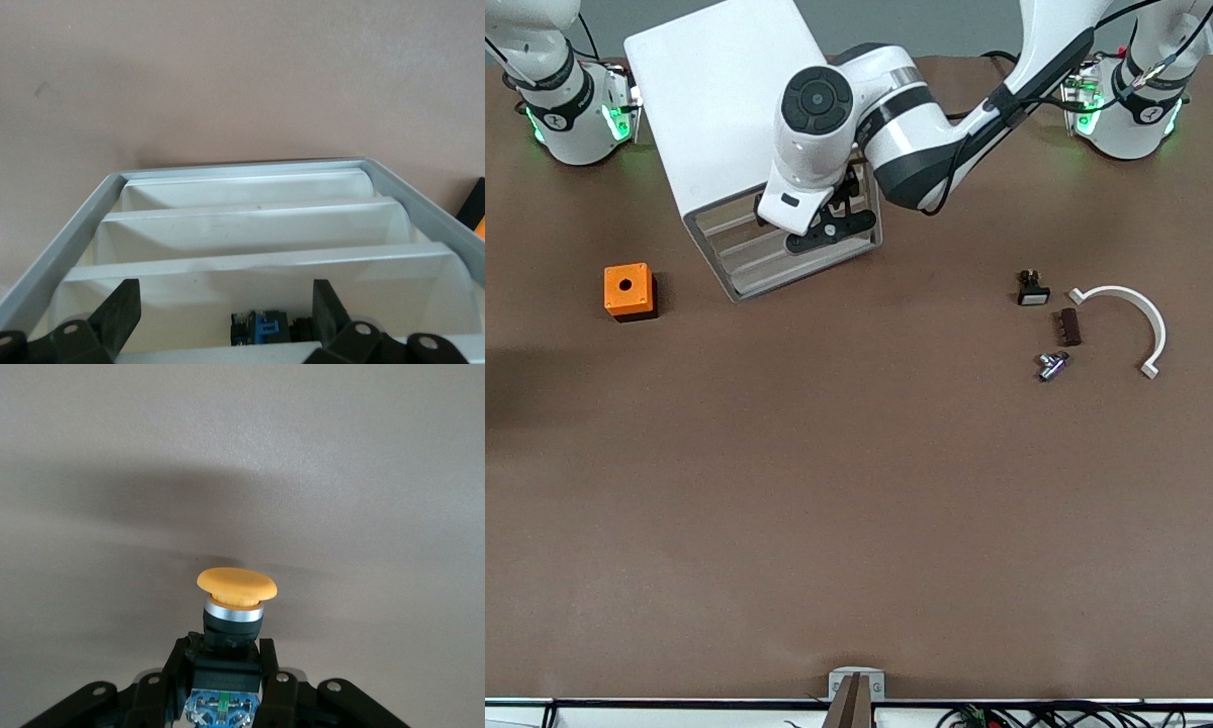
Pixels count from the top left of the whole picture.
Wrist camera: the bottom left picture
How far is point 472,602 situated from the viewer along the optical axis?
0.207m

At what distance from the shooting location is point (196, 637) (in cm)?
15.3

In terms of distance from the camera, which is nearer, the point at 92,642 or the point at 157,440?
the point at 157,440

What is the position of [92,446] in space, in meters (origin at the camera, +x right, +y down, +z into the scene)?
(-0.086, -0.057, 0.164)

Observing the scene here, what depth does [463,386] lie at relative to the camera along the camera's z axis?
171mm

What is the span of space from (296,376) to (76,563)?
17.1cm

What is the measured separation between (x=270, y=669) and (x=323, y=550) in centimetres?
9.0

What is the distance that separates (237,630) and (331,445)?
0.392 ft

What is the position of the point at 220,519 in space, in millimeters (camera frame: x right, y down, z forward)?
(-15, -17, 179)

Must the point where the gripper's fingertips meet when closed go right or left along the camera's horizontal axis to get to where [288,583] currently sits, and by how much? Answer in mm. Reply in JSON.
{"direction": "right", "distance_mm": 40}

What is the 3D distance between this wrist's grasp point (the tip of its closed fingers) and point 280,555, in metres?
0.068

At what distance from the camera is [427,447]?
0.178 metres

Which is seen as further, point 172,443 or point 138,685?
point 172,443

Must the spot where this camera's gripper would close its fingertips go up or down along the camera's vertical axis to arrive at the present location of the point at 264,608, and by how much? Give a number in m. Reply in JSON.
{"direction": "up", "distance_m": 0.019}

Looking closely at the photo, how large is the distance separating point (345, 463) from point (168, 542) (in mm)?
118

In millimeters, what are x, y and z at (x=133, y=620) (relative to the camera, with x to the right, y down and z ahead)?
(-73, 48, 191)

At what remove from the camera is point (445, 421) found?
175 mm

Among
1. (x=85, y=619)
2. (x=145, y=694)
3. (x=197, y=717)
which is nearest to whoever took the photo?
(x=145, y=694)

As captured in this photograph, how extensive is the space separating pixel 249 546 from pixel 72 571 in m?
0.111

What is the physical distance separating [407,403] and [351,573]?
10.8 centimetres

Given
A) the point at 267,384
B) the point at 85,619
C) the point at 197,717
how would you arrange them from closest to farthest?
the point at 197,717 < the point at 267,384 < the point at 85,619

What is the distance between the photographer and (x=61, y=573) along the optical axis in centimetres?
18.0

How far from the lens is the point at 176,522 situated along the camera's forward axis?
7.00 inches

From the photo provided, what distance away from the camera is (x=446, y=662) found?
0.715 ft

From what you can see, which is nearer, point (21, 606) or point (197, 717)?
point (197, 717)

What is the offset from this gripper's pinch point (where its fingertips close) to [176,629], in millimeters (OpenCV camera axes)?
(-34, -5, 31)

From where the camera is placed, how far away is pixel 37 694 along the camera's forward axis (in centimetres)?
19.8
